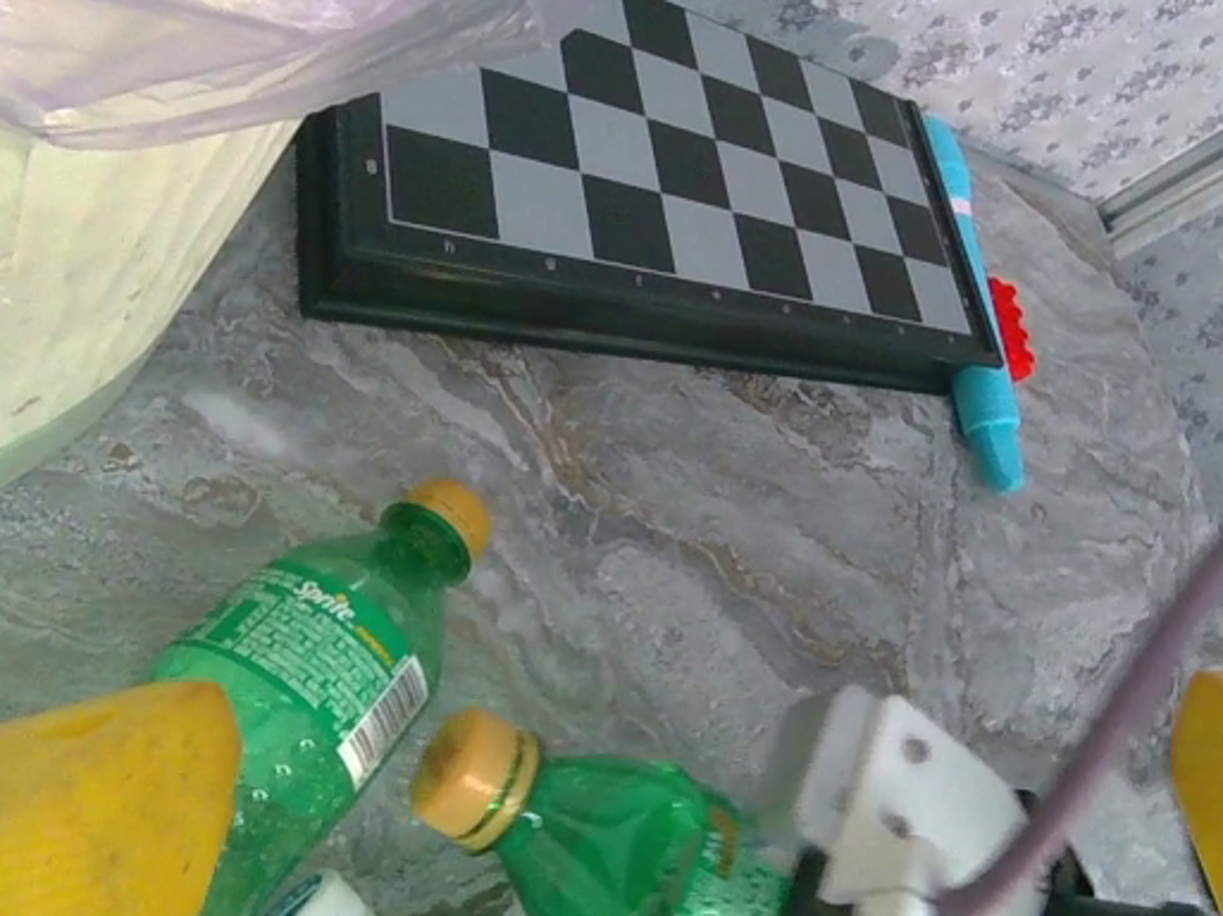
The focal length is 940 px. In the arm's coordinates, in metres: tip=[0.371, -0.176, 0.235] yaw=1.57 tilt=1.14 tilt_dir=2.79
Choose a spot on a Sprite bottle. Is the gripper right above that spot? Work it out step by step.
Sprite bottle: at (306, 676)
Where the gripper would land: (257, 858)
Error right in the picture ≈ 0.001 m
Error up in the picture ≈ 0.039 m
Picture right, in the arm's axes = (cos(yaw), sin(yaw)) = (cos(1.57), sin(1.57)) = (0.001, 1.000)
Picture up, in the arm's axes = (-sin(yaw), cos(yaw)) = (-1.000, 0.001)
Move = error right × picture right + error up × picture up = 0.001 × (0.001, 1.000) + 0.039 × (-1.000, 0.001) = (-0.039, 0.001) m
Target = tip + move = (0.371, -0.176) + (-0.039, 0.001) = (0.332, -0.175) m
Length of the move = √((-0.039)² + 0.001²) = 0.039 m
Lined up (within 0.02 m)? 0.039 ≥ 0.02, so no
